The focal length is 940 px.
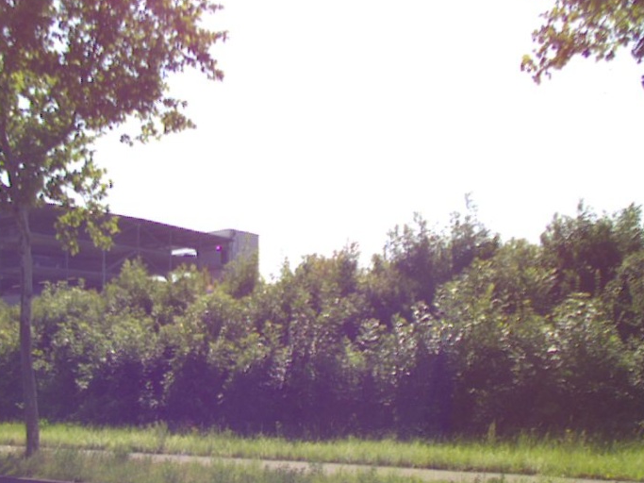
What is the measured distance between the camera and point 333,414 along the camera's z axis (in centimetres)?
2423

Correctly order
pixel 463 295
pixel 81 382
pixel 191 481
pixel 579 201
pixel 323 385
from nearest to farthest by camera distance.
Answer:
1. pixel 191 481
2. pixel 323 385
3. pixel 463 295
4. pixel 579 201
5. pixel 81 382

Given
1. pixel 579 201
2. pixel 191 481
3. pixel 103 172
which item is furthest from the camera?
pixel 579 201

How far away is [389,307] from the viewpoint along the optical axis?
97.2 ft

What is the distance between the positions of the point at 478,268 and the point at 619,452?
31.3 ft

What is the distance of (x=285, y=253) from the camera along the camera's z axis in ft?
105

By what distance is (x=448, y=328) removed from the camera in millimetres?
24315

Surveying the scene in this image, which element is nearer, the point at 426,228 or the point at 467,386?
the point at 467,386

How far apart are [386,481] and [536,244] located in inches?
709

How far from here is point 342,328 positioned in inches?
1177

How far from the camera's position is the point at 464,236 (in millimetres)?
31919

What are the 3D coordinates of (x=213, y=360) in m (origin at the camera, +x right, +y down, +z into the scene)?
(-3.27, 3.48, 28.10)

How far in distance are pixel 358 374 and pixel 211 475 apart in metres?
11.4

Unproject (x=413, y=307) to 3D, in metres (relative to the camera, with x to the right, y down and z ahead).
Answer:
(2.69, 1.96, 29.24)

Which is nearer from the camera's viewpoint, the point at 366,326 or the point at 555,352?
the point at 555,352

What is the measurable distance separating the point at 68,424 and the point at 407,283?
37.7 ft

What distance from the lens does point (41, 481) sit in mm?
13501

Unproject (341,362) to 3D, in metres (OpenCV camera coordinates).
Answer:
(0.49, 3.14, 25.24)

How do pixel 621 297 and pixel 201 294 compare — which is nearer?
pixel 621 297

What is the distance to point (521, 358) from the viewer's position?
76.2 feet

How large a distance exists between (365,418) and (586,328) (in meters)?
6.16

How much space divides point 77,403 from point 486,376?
15485 millimetres

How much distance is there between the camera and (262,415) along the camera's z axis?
26586mm
